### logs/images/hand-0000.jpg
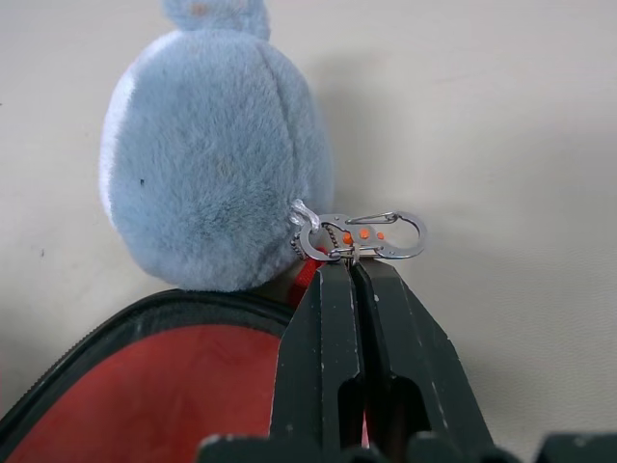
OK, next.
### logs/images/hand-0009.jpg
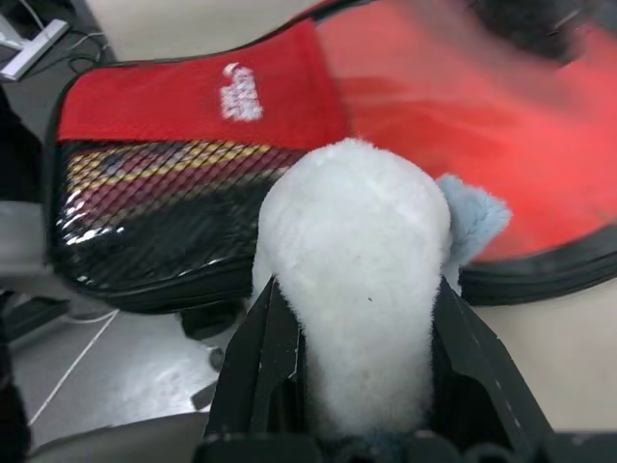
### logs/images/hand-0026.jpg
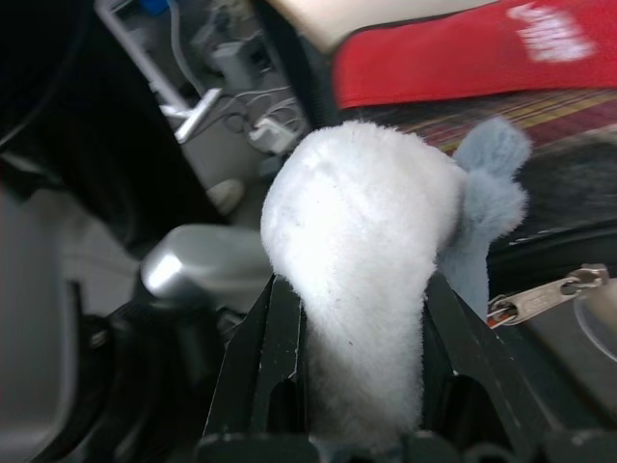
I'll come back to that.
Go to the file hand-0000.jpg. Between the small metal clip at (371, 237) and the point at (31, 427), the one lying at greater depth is the point at (31, 427).
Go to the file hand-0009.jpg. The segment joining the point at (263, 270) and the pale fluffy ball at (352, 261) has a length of 2.7 cm.
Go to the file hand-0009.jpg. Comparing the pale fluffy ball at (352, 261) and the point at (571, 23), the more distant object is the point at (571, 23).
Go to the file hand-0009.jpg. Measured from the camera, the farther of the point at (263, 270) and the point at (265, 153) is the point at (265, 153).
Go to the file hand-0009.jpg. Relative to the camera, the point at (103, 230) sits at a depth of 14.1 cm.
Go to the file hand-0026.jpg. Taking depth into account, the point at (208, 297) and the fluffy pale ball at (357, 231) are 32.0 cm apart.
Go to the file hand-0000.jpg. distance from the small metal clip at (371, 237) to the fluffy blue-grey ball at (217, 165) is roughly 4.4 cm
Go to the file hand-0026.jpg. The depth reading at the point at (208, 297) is 36.7 cm.
